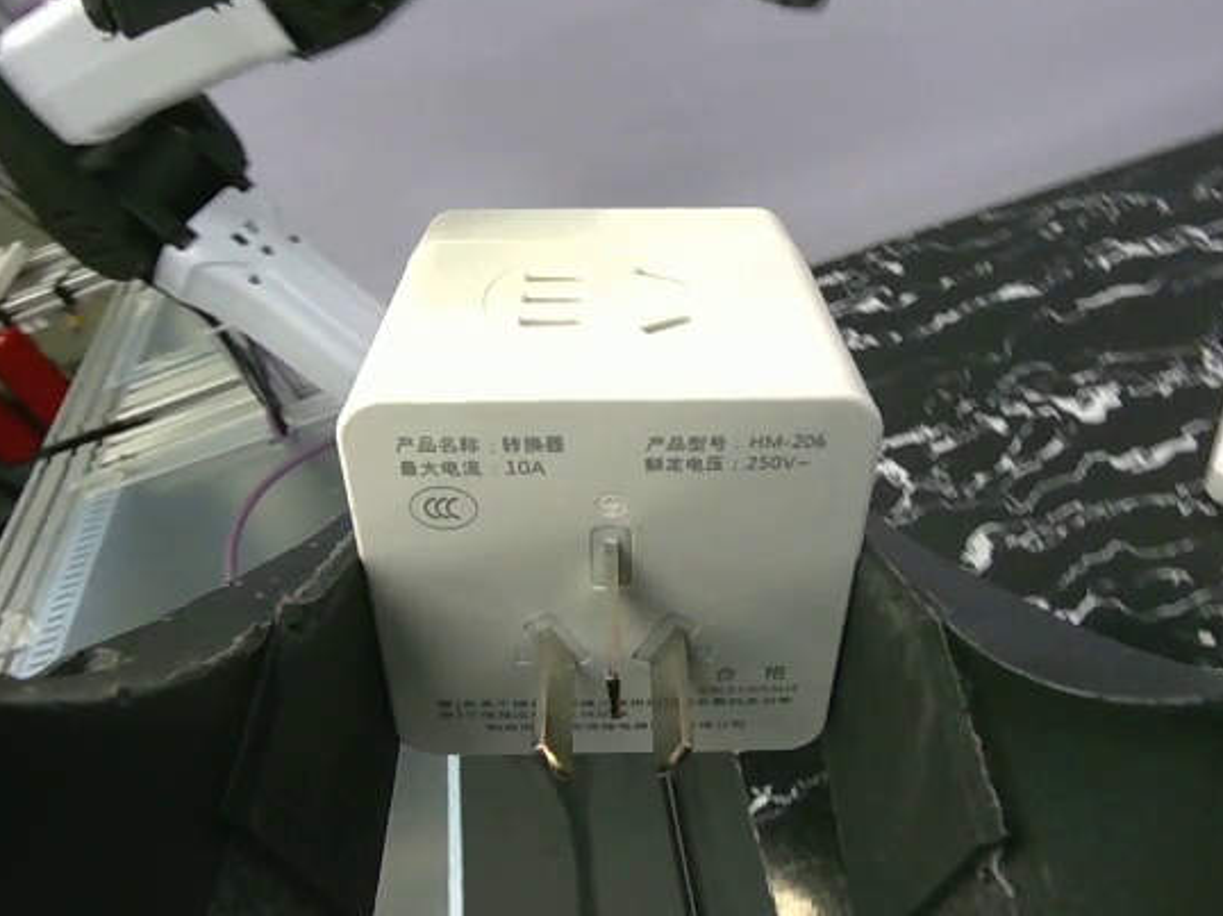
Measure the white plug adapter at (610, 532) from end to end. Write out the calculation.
True size: about 7.6 cm
Opposite edges: (605, 210), (614, 751)
Size in the image = sqrt((614 - 605)^2 + (751 - 210)^2) = 541 px
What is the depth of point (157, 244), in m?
0.436
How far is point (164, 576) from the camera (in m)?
0.738
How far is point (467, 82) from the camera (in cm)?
70.1
